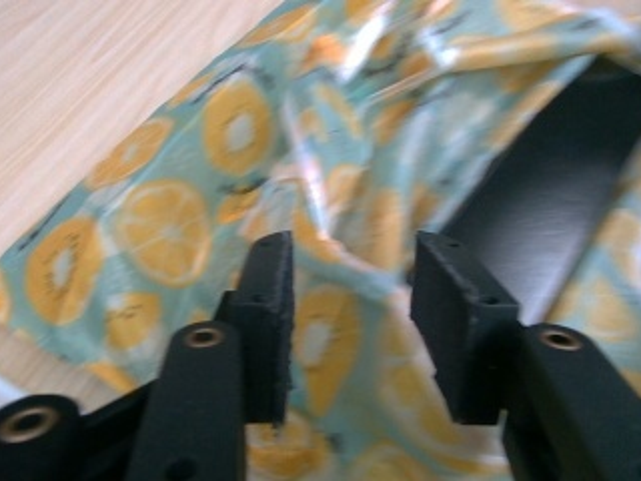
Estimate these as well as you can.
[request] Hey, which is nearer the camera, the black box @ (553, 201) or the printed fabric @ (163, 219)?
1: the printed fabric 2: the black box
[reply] 1
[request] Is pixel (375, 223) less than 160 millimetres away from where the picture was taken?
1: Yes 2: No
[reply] 2
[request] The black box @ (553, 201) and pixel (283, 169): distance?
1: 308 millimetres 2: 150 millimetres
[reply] 2
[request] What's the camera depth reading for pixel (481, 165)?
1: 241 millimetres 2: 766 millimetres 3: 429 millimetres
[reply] 1
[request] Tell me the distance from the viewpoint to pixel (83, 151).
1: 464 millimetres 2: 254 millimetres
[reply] 2
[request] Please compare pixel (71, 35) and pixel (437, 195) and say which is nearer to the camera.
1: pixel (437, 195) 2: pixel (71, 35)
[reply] 1
